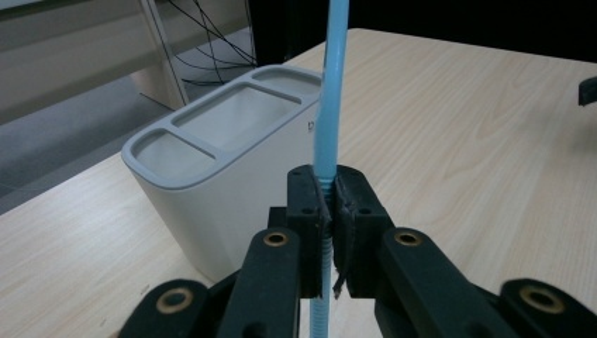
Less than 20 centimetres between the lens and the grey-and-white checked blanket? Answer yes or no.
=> No grey-and-white checked blanket visible
